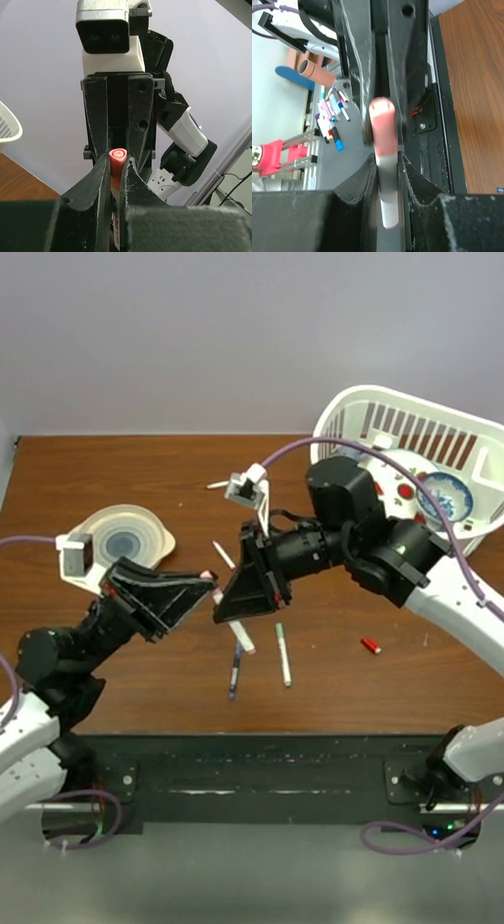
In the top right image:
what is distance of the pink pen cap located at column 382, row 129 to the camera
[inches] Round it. 4
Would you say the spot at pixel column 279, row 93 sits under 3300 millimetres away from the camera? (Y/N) Y
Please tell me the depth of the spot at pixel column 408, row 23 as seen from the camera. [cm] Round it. 12
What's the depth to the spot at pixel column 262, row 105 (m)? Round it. 2.20
